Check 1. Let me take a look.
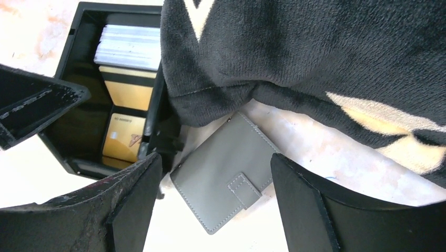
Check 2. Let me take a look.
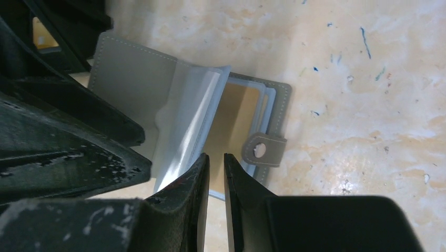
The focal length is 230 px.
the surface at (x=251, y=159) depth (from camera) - 16.0 cm
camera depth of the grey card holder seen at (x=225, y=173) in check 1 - 22.5 cm
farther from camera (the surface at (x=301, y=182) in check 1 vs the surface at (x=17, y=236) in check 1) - The surface at (x=301, y=182) in check 1
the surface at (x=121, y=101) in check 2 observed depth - 17.3 cm
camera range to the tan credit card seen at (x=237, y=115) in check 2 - 17.9 cm
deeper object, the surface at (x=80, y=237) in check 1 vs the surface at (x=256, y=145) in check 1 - The surface at (x=256, y=145) in check 1
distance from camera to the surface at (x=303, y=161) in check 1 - 23.3 cm
